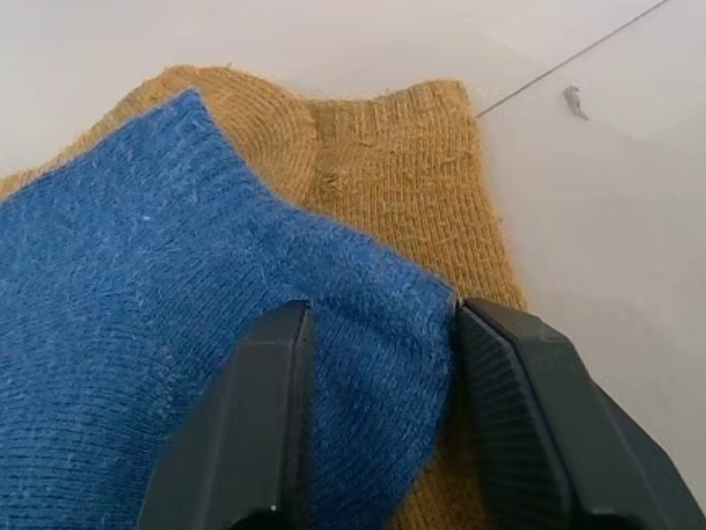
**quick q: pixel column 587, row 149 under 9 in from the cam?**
Yep

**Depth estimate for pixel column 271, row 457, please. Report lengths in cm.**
6.3 cm

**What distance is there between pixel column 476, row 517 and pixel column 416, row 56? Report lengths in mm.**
109 mm

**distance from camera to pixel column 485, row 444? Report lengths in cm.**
8.2 cm

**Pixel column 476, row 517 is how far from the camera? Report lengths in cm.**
8.4 cm

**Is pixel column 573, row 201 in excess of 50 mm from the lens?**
Yep

